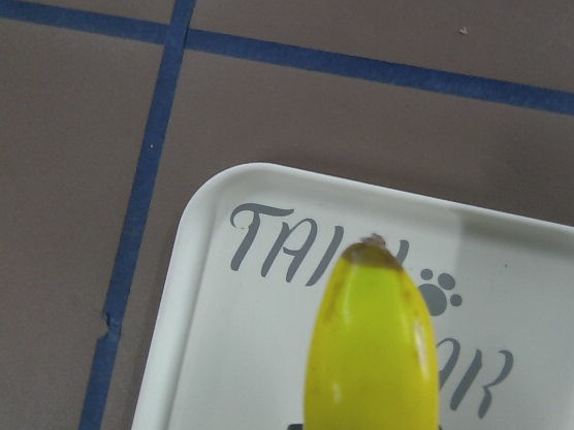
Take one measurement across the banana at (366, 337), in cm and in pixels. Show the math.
Physical span ≈ 3.4 cm
Edge pixels: (312, 337), (433, 337)
Span in pixels = 433 - 312 = 121 px
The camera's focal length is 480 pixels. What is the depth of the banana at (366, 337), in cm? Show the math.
Distance = focal length * physical span / span in pixels = 480 * 3.4 / 121 = 13.5 cm
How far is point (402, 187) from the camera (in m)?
0.208
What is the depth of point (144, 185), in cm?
21.8
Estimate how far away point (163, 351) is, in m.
0.205
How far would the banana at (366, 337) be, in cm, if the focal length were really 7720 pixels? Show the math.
Distance = focal length * physical span / span in pixels = 7720 * 3.4 / 121 = 216.9 cm
